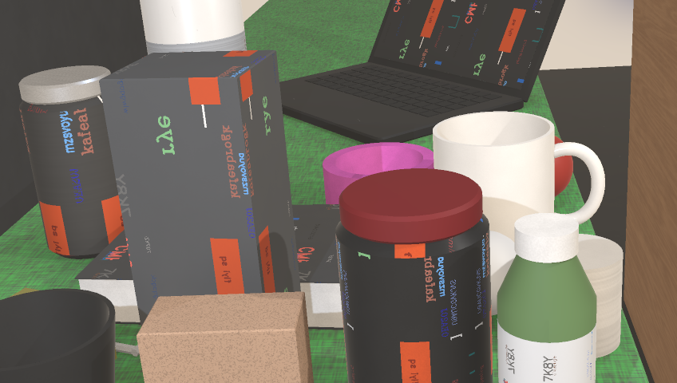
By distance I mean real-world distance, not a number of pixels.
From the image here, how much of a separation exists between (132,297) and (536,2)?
65.8 cm

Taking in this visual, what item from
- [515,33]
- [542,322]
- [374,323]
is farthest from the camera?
[515,33]

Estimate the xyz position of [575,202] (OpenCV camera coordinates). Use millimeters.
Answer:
(203, 9, 795)

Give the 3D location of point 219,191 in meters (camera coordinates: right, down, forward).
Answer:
(-0.065, 0.000, 0.503)

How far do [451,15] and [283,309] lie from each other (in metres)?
0.812

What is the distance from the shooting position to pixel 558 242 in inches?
16.87

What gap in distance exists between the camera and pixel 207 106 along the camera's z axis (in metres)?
0.486

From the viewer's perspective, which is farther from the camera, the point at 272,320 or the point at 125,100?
the point at 125,100

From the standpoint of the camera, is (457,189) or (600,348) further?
(600,348)

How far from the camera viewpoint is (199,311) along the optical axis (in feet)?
1.548

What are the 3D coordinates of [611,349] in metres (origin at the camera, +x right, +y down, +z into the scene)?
(0.166, 0.096, 0.563)

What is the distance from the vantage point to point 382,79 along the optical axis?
1.210 metres

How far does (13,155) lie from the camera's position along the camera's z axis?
1228 millimetres

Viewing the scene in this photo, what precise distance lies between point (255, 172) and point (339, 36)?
110.4 centimetres

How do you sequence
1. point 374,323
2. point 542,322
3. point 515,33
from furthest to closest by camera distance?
point 515,33
point 374,323
point 542,322

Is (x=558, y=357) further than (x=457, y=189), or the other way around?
(x=457, y=189)

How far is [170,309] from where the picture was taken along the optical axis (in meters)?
0.477

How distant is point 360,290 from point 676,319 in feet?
5.325

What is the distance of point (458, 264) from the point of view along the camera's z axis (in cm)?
46.0

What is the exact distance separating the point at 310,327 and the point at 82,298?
0.543 ft

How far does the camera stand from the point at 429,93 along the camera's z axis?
112.3cm

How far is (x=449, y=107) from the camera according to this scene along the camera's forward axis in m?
1.059

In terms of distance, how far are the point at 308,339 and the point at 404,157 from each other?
35.8 cm
